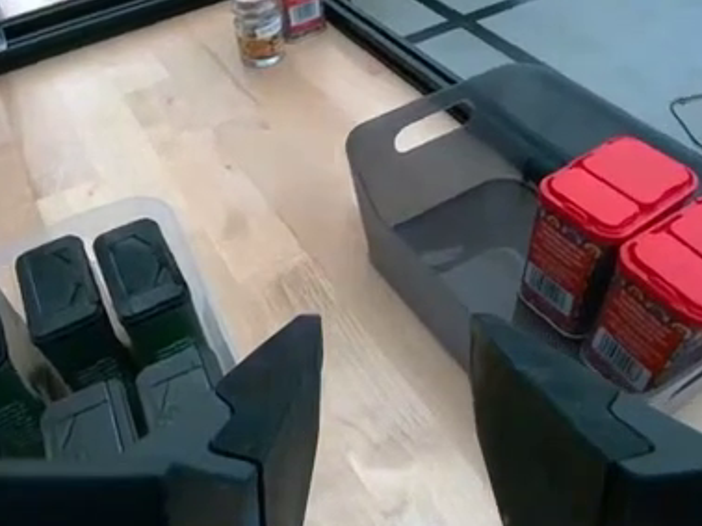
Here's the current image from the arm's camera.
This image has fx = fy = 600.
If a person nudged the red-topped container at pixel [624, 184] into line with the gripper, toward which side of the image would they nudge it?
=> left
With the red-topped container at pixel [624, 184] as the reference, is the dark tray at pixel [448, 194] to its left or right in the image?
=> left
